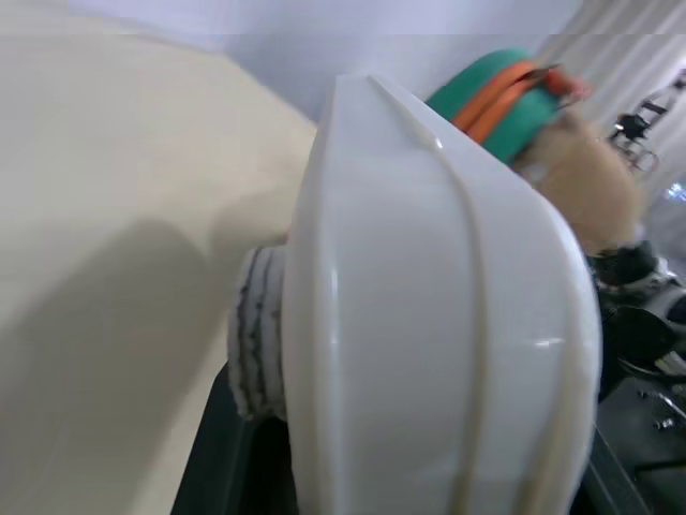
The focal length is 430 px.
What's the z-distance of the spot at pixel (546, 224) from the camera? 6.5 cm.
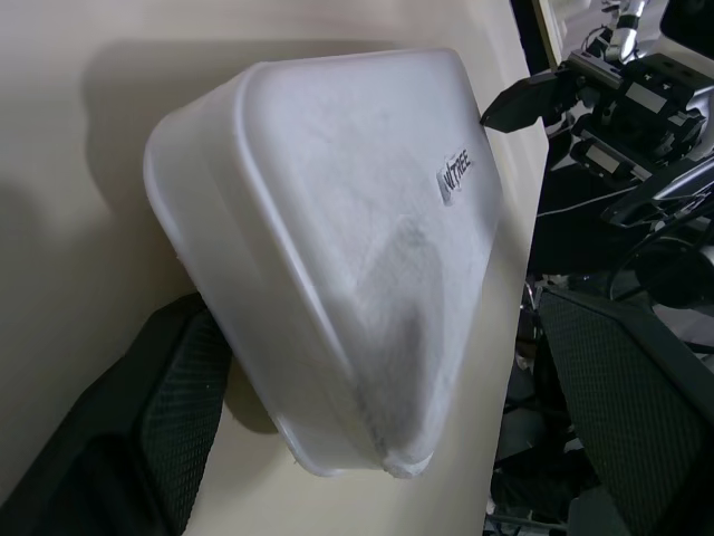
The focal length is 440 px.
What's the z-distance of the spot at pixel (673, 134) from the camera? 21.5 cm.
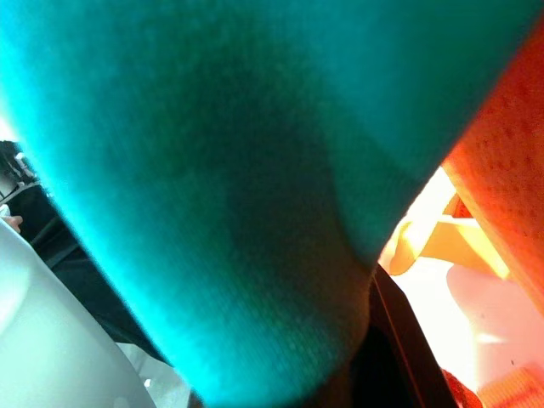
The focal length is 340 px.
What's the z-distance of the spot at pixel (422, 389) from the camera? 5.6 cm.
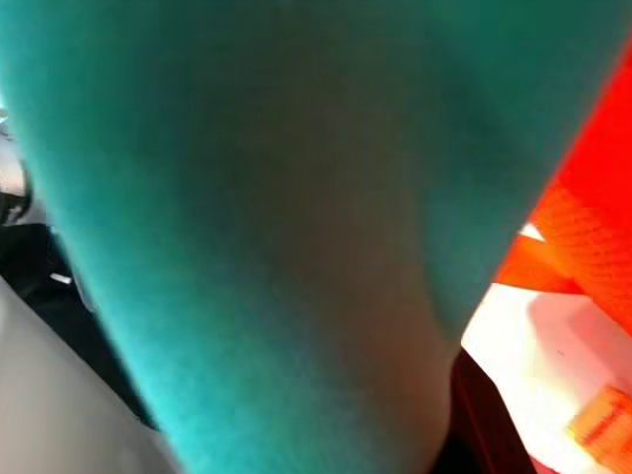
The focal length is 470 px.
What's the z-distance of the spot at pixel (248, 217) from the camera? 5.6 cm.
